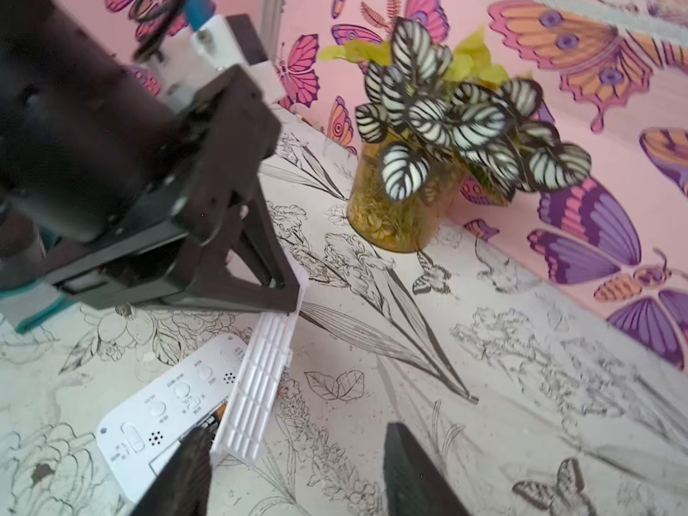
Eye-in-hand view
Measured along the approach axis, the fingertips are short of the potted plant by 274mm.
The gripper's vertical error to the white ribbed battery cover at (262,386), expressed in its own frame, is 43mm down.
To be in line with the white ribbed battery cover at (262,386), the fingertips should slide 17mm to the left.
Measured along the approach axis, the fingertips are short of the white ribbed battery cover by 58mm.
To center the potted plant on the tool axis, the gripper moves 123mm to the right and 10mm up.
